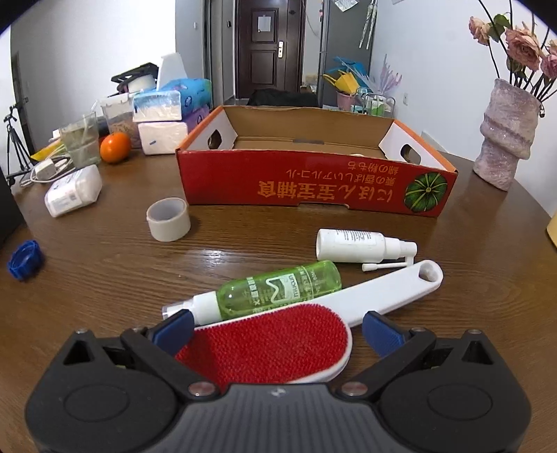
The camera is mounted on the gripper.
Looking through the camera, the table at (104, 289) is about 7.8 in away.
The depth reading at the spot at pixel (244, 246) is 9.7 in.
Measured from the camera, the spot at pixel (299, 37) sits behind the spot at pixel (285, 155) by 117.2 in.
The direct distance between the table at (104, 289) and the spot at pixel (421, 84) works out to 69.8 in.
